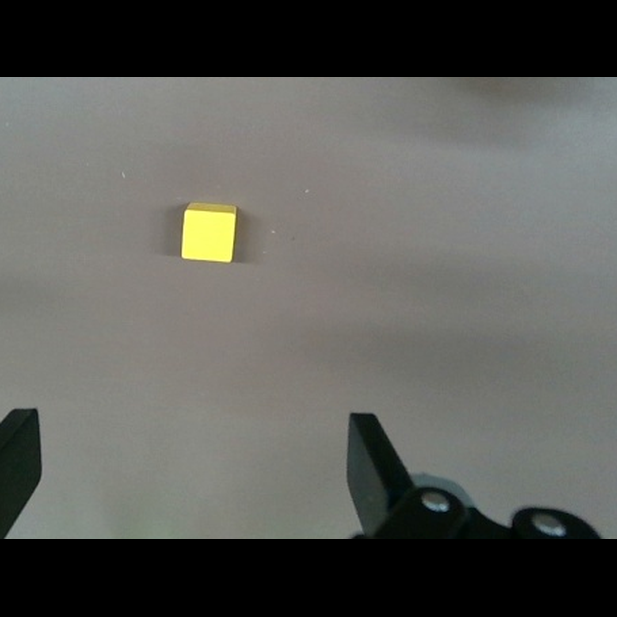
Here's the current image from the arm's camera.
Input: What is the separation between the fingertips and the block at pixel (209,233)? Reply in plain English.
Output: 35.3 cm in a straight line.
